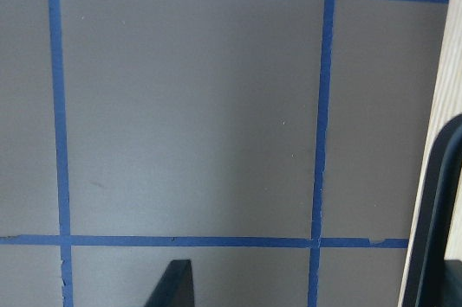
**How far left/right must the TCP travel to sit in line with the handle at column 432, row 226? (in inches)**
Maybe 1.5 inches right.

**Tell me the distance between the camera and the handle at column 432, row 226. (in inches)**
5.2 inches or so.

